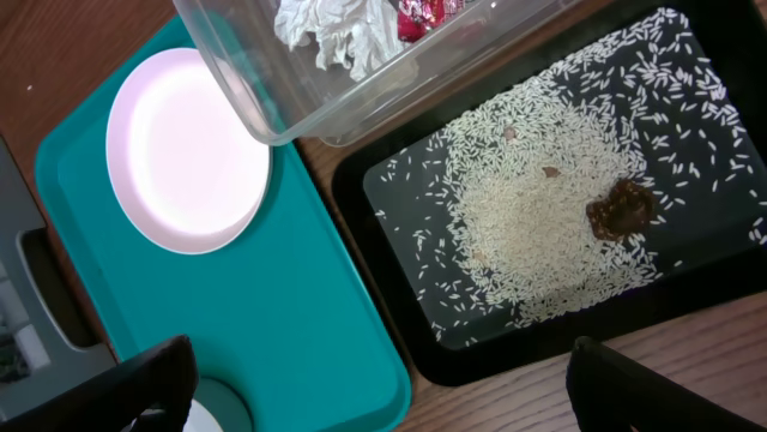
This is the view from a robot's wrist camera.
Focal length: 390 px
Do you need to move left to be aligned with the black tray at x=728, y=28? Nope.
on the wrist cam picture how far up or down is the black tray from where the fingers aim Up 3.0 inches.
Along the approach axis only, how far from the fingertips to the black tray? 7.6 inches.
